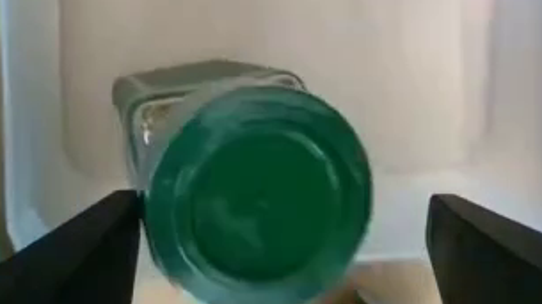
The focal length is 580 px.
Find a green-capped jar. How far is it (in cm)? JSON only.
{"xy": [249, 164], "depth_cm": 10.4}
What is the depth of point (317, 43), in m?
0.215
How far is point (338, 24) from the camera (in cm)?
21.6
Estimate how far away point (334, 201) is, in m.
0.107
